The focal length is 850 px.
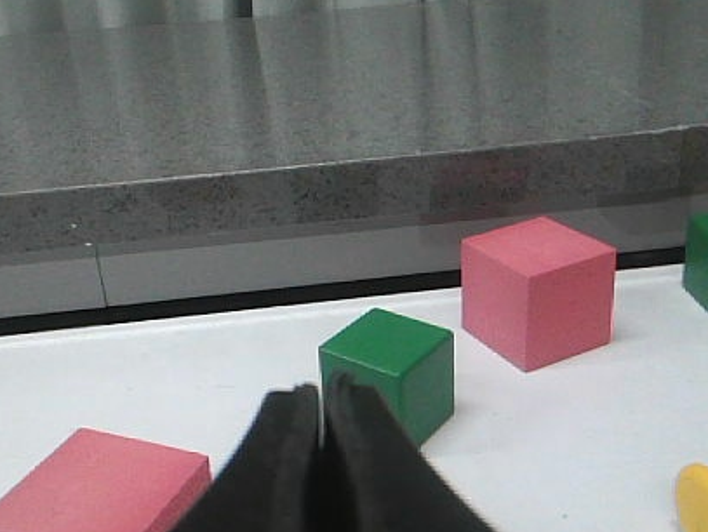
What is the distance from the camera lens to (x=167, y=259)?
547mm

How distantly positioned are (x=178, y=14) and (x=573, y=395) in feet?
2.867

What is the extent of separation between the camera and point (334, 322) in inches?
21.22

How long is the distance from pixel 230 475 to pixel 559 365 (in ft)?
1.340

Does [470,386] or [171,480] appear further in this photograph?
[470,386]

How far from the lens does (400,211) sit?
21.40 inches

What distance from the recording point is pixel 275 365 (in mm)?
496

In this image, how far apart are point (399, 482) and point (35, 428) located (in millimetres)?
410

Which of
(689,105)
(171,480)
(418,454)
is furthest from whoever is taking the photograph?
(689,105)

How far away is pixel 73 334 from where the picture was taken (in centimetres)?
54.3

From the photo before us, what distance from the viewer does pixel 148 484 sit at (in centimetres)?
31.4

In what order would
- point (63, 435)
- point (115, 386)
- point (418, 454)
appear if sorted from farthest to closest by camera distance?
point (115, 386) → point (63, 435) → point (418, 454)

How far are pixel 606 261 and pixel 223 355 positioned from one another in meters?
0.226

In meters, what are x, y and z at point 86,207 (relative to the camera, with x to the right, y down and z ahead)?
(-0.164, -0.036, 0.517)

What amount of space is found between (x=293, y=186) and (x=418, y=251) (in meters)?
0.095

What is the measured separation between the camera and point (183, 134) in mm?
606

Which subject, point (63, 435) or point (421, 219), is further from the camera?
point (421, 219)

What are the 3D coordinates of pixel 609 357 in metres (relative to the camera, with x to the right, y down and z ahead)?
(0.142, 0.051, 0.484)

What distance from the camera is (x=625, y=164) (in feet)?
1.782

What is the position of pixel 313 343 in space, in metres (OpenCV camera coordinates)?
(-0.024, 0.047, 0.516)

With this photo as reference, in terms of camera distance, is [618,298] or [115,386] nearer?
[115,386]

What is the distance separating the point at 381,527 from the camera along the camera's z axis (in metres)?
0.079

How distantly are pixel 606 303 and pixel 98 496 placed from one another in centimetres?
29.7
